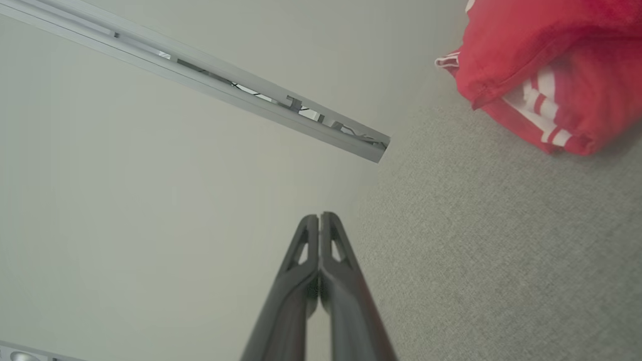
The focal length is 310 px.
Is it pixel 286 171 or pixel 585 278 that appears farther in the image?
pixel 286 171

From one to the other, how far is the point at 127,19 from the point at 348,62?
44.7cm

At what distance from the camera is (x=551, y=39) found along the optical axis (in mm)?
202

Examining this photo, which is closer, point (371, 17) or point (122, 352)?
point (371, 17)

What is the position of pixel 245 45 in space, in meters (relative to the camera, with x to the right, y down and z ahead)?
(-0.155, -0.277, 0.643)

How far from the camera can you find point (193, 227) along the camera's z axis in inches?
30.09

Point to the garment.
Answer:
[575,52]

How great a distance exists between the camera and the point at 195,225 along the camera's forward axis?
0.764 m

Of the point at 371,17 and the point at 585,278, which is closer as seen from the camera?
the point at 585,278

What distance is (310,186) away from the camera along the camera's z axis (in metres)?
0.746

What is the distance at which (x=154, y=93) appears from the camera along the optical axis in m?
0.670

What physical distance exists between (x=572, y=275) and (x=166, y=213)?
0.781 meters

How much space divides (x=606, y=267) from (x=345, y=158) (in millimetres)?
596

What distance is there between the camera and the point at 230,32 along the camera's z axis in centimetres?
63.3

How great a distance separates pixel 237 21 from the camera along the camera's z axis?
0.627 metres

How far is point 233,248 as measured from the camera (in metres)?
0.786

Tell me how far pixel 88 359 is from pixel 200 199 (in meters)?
0.609

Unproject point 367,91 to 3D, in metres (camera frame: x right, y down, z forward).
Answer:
(0.101, -0.193, 0.686)
